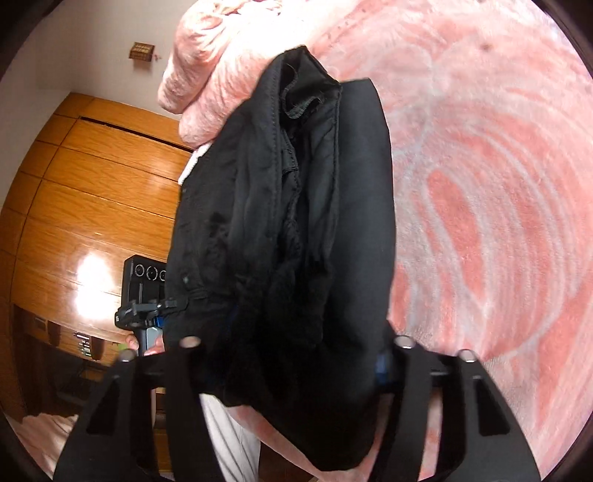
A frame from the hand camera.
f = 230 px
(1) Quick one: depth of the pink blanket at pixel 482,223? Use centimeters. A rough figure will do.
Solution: 8 cm
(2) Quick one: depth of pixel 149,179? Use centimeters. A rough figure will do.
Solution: 176 cm
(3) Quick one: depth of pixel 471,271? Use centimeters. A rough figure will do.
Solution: 8 cm
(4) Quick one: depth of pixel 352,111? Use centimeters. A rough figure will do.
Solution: 11 cm
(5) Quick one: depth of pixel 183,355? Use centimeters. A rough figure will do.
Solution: 7 cm
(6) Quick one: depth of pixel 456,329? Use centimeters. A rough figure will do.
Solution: 7 cm
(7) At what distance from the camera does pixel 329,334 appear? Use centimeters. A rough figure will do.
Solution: 10 cm
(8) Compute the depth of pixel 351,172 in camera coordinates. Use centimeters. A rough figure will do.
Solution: 10 cm
